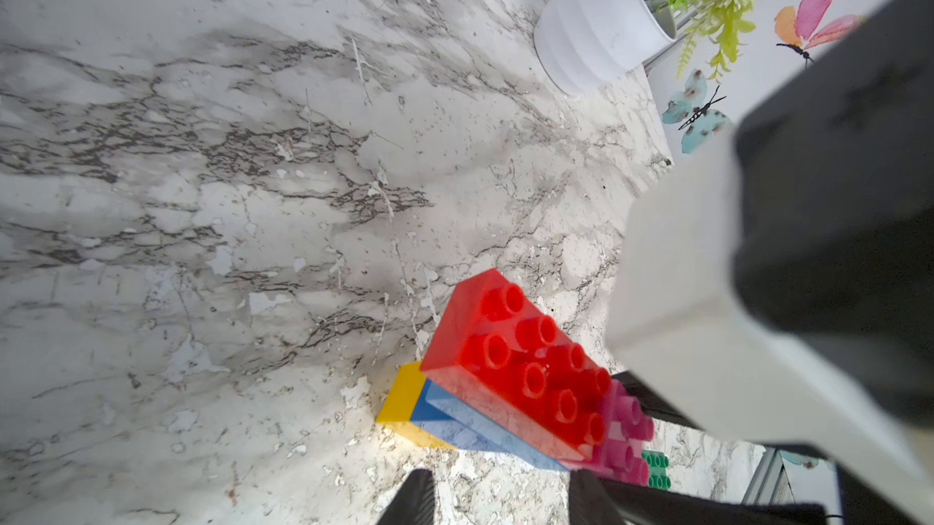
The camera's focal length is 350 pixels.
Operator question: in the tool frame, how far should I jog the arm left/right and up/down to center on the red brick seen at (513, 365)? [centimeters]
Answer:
The gripper should go 0.4 centimeters right and 2.3 centimeters up.
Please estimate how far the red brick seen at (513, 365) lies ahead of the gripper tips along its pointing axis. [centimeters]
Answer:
Around 1.8 centimeters forward.
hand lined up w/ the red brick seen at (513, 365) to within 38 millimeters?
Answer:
Yes.
